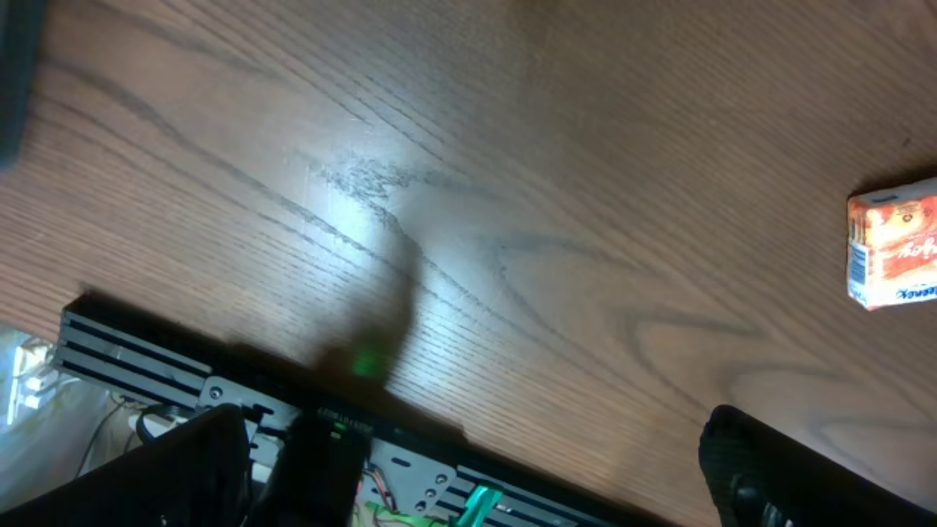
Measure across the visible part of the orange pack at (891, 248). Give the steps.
True size ≈ 7.3 cm
Edges: (891, 189), (891, 303)
Size in pixels = 303 - 189 = 114 px
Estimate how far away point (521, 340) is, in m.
0.350
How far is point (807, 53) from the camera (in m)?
0.262
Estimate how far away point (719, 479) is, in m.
0.089
